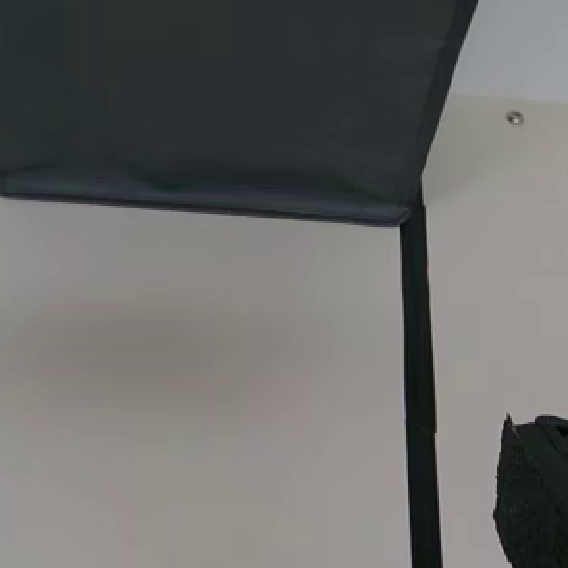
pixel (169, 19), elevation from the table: 0.149 m.
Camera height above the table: 0.434 m.
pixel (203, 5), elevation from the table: 0.158 m.
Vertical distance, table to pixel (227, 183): 0.022 m.
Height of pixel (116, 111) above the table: 0.081 m.
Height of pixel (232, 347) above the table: 0.000 m.
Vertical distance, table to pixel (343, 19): 0.155 m.
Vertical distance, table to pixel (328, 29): 0.149 m.
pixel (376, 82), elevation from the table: 0.116 m.
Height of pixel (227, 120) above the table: 0.078 m.
